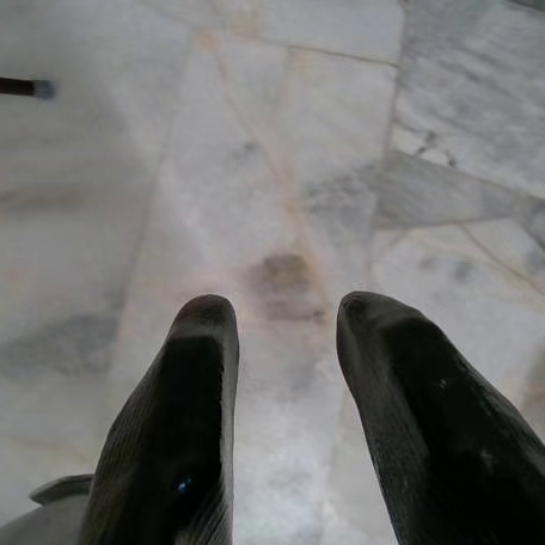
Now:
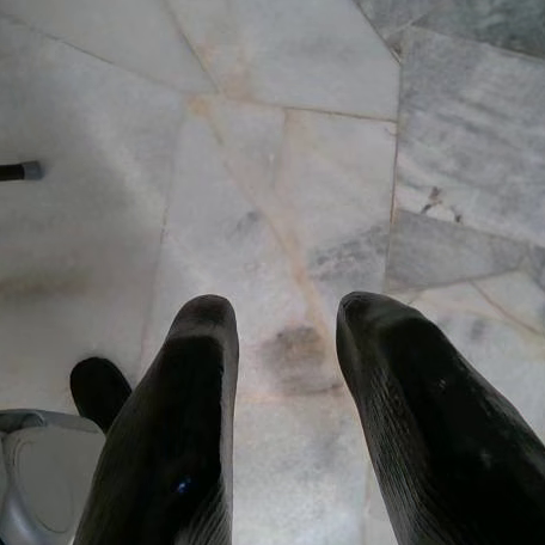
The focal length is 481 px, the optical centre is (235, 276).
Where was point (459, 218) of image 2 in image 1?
[453, 162]
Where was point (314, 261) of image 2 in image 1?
[306, 193]
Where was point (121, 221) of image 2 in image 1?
[123, 143]
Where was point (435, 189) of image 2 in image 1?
[431, 133]
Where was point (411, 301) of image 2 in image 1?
[399, 239]
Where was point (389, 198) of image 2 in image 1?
[384, 139]
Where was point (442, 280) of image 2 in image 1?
[431, 220]
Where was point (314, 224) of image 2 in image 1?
[309, 158]
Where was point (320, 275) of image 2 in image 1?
[311, 207]
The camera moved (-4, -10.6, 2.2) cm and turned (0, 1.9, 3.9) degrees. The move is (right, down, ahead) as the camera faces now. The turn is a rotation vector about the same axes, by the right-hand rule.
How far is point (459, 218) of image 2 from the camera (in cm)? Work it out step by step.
Same point in image 1: (453, 162)
Lens distortion: small
With the camera's turn undone = (453, 162) rotated by (0, -1.9, -3.9) degrees = (426, 150)
Parallax in y = 150 - 218 = -68 px
Pixels from centre = 150 - 276 = -126 px
Depth = (focal length * move down - pixels from centre * move ahead) / parallax = (481 * (-10.6) - (-126) * 2.2) / (-68) = (-5098.6 - (-277.2)) / (-68) = -4821.4 / (-68) = 70.9 cm
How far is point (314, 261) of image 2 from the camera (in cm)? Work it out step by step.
Same point in image 1: (306, 193)
Lens distortion: small
With the camera's turn undone = (306, 193) rotated by (0, -1.9, -3.9) degrees = (284, 189)
Parallax in y = 189 - 261 = -72 px
Pixels from centre = 189 - 276 = -87 px
Depth = (focal length * move down - pixels from centre * move ahead) / parallax = (481 * (-10.6) - (-87) * 2.2) / (-72) = (-5098.6 - (-191.4)) / (-72) = -4907.2 / (-72) = 68.2 cm
